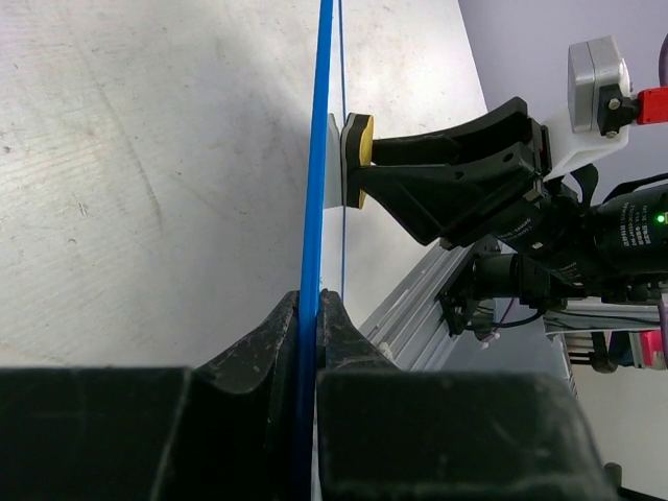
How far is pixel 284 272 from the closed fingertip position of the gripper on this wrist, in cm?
19.4

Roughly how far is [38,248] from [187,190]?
9.7cm

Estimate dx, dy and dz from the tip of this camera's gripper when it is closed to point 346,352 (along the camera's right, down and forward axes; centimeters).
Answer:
(1.0, 0.4, -6.2)

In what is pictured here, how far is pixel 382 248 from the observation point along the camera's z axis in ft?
1.453

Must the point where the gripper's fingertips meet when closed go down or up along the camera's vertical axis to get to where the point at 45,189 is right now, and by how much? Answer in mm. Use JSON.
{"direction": "up", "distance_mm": 52}

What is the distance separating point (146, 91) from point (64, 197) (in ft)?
0.294

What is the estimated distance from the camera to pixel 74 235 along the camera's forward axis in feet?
0.758

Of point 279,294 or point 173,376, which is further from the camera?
point 279,294

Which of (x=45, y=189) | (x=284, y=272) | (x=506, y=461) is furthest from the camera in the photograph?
(x=284, y=272)

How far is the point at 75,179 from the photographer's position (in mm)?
233

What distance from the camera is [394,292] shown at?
0.453 m

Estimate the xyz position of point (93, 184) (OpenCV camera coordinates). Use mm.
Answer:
(-137, -41, 240)

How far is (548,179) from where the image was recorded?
26.1 centimetres

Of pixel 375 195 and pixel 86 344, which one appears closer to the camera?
pixel 86 344

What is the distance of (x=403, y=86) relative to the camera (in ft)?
1.632

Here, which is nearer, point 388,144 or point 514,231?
point 514,231

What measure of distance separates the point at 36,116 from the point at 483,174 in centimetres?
26.2

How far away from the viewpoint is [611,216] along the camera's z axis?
0.273 metres

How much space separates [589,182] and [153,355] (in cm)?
31.4

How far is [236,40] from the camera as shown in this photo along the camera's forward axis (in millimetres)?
322

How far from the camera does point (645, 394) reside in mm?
2030

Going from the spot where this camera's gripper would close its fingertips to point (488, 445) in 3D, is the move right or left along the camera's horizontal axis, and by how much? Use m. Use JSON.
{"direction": "right", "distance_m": 0.017}

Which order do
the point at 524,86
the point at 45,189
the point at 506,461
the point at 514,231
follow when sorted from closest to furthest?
the point at 506,461 → the point at 45,189 → the point at 514,231 → the point at 524,86

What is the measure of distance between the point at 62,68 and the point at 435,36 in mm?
498

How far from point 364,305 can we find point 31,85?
313 mm

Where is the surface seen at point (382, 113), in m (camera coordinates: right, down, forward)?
(0.064, -0.159, 0.461)

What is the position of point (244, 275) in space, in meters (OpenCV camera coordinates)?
(-0.062, 0.016, 0.313)
